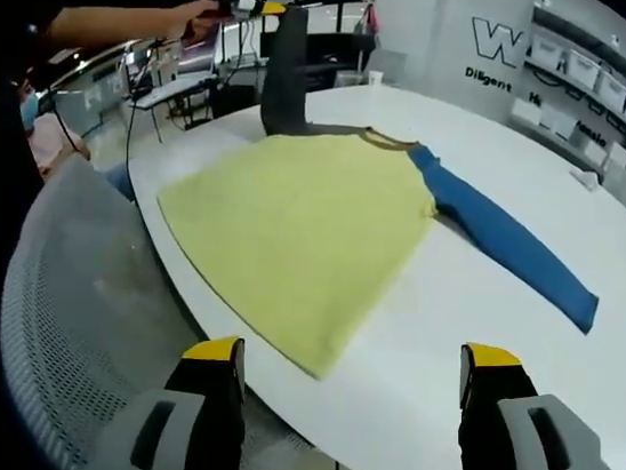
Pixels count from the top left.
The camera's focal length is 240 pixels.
How far is it from the white table located at (x=458, y=324) over to point (x=463, y=220) in cm?
Answer: 14.4 centimeters
Let me know the depth of the white table located at (x=458, y=324). (in cm)
Answer: 18.3 centimeters
How far off is point (x=326, y=319) from whoever took this picture in cm?
Answer: 19.9 centimeters
Point (x=425, y=150) and point (x=383, y=321): which of them is farther from the lens?
Answer: point (x=425, y=150)
Need depth of point (x=214, y=301) from the camera. (in cm)
Answer: 21.6 centimeters
Is point (x=399, y=304) nearer than 9 centimeters to the camera or not? Write 1 for yes and 0 for no.
Answer: 0
Does point (x=463, y=220) lie beyond 60 centimeters of the camera? Write 1 for yes and 0 for no.
Answer: 0
depth of point (x=316, y=113)
(in cm)
Answer: 60.8 centimeters
